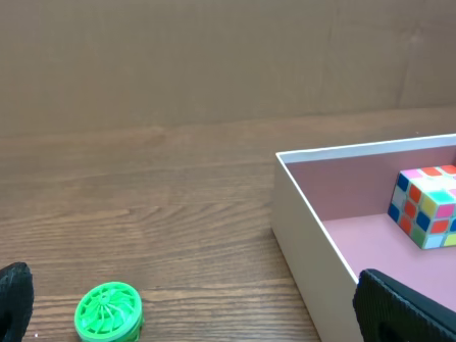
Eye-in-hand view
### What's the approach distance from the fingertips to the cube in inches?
6.7

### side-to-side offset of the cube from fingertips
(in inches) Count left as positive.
-8.5

